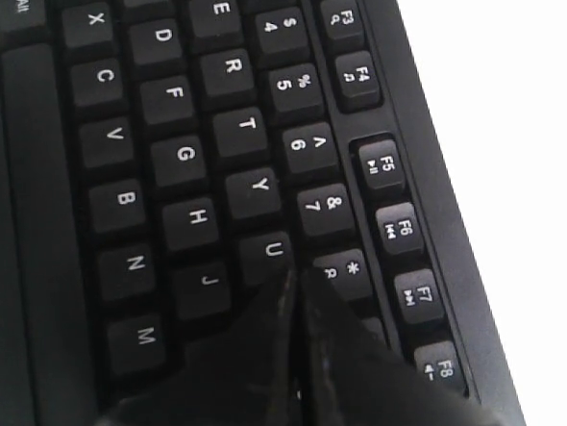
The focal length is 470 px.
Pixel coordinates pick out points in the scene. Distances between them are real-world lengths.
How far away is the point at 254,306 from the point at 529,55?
0.442ft

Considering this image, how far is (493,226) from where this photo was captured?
15.2 cm

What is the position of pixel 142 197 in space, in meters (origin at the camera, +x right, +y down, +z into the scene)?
(-0.039, -0.004, 0.134)

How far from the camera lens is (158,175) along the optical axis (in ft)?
0.441

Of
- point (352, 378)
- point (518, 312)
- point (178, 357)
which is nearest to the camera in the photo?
point (352, 378)

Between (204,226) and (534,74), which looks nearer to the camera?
(204,226)

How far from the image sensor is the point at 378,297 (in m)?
0.131

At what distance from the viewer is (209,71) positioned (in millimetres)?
140

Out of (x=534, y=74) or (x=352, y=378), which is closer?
(x=352, y=378)

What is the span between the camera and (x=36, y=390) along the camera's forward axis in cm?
12.7

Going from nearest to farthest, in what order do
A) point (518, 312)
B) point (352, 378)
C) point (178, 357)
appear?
point (352, 378) < point (178, 357) < point (518, 312)

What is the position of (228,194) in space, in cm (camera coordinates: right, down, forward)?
(-1.6, -0.5, 13.3)

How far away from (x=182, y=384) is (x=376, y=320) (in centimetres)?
7.2

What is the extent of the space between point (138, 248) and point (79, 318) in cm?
2.4

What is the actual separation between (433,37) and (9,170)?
14.1 centimetres

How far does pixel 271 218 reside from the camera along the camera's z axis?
133 mm

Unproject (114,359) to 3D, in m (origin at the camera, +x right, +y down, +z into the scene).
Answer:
(-0.044, 0.038, 0.126)

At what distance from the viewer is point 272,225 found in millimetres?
134

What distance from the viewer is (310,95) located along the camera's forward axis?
0.454 ft

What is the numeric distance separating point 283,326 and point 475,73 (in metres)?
0.119

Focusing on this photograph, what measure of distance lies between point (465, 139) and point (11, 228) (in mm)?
141

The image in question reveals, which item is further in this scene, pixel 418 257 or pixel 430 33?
pixel 430 33

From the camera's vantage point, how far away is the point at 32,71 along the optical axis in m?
0.141
